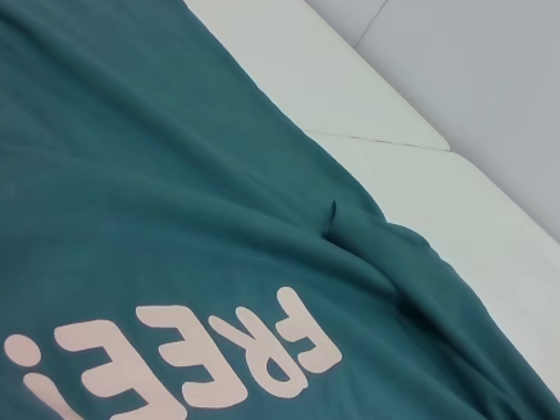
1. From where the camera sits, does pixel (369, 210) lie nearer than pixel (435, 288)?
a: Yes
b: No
b
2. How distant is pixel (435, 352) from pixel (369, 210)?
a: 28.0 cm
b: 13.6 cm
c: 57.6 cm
b
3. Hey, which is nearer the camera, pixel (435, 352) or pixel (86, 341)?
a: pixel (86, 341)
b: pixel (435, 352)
a
